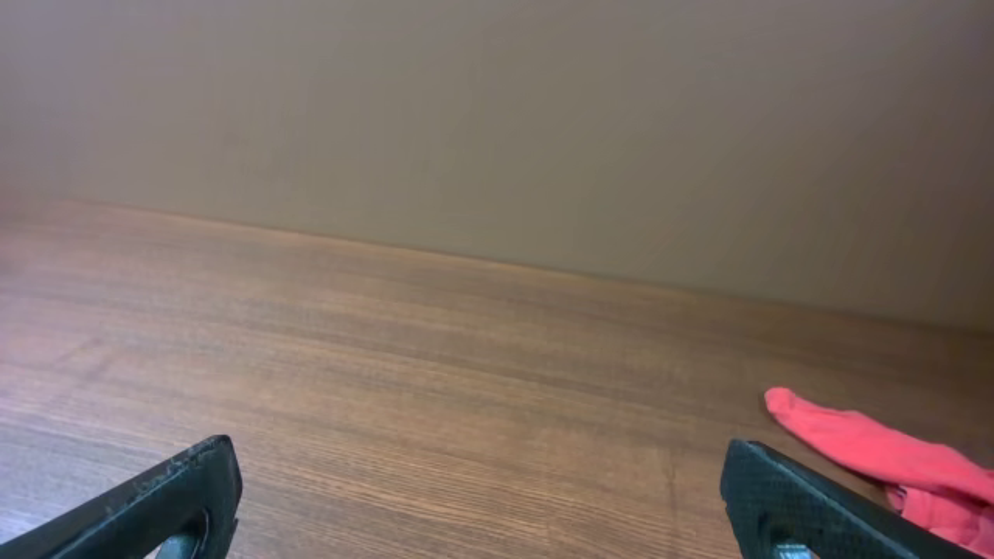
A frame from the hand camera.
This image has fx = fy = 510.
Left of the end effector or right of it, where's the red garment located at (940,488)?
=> Right
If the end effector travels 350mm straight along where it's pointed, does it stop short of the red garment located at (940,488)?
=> No
